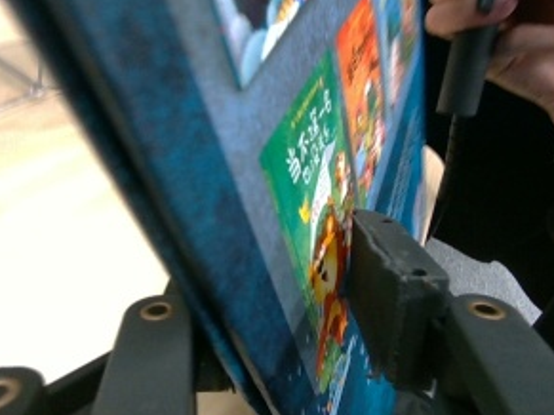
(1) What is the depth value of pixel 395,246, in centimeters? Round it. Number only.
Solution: 8
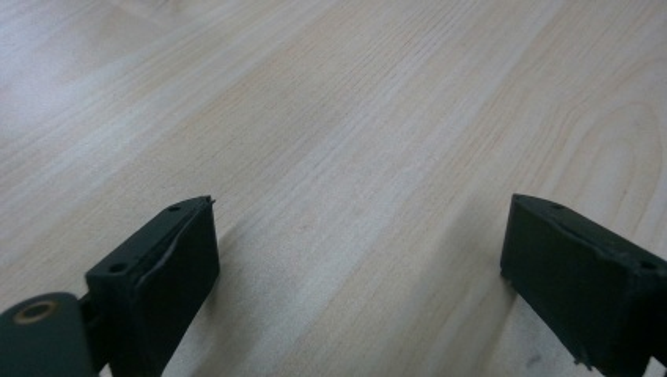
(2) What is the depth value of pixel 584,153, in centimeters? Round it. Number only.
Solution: 14
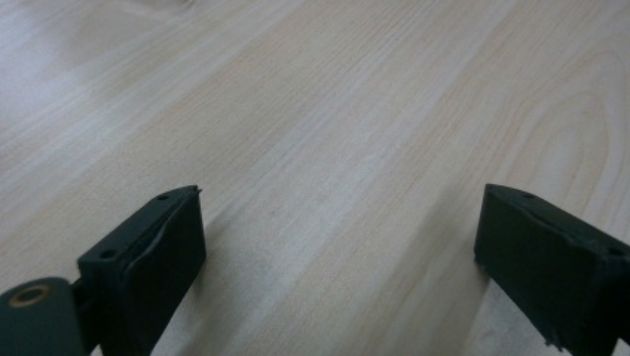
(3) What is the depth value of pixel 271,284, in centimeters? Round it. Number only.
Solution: 11
